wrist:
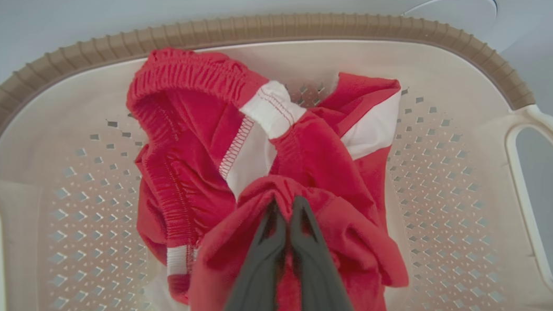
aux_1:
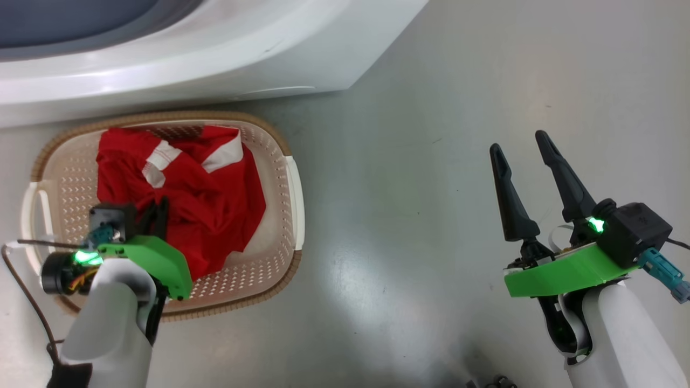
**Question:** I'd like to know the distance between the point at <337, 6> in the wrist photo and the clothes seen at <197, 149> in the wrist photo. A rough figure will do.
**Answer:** Around 5 inches.

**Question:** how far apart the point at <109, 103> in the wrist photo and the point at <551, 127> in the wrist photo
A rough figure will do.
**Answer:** 10 inches

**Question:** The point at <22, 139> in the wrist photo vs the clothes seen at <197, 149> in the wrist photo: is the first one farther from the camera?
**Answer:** no

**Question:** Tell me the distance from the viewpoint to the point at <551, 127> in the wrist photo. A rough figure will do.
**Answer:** Somewhere near 5 inches.

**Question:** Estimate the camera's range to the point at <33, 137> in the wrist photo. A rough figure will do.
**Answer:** The depth is 5 inches.

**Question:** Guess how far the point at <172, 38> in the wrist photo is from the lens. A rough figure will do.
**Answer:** Depth: 6 inches.

